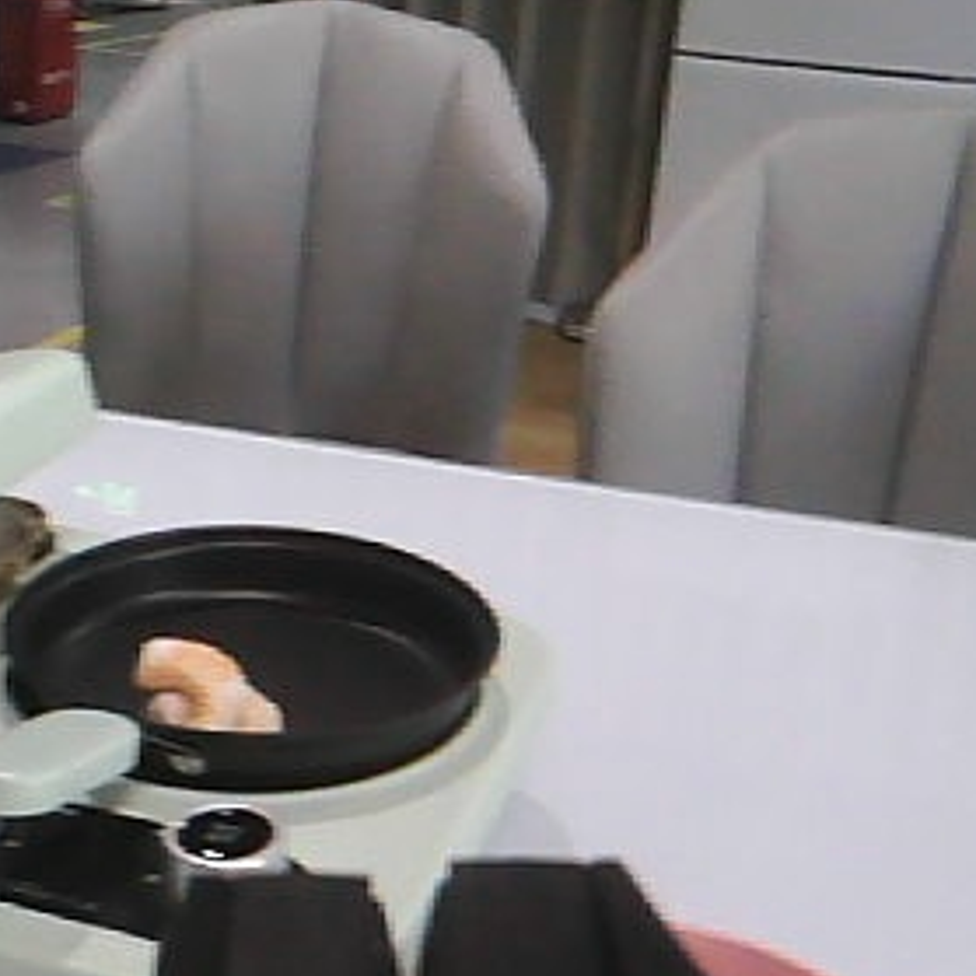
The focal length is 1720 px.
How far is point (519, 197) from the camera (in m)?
1.710
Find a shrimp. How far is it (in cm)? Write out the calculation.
Pixel: (194, 687)
Edges: (134, 680), (252, 688)
Apparent size = sqrt((252 - 134)^2 + (688 - 680)^2) = 118 px
Real size: about 3.7 cm
Distance = focal length * real size / apparent size = 1720 * 3.7 / 118 = 53.9 cm
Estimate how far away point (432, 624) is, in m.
0.603
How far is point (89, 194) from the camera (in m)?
1.740
